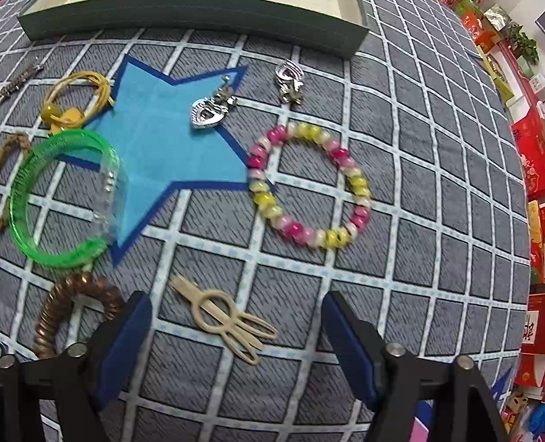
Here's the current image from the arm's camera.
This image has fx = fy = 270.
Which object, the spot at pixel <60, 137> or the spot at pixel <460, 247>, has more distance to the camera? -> The spot at pixel <460, 247>.
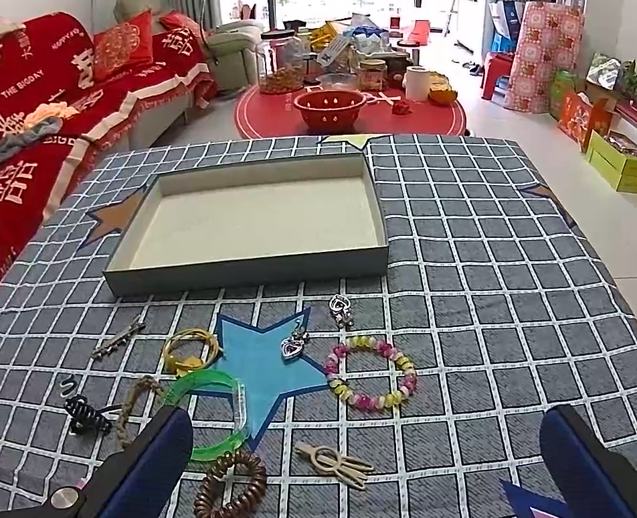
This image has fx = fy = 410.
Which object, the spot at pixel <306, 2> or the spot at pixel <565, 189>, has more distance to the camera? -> The spot at pixel <306, 2>.
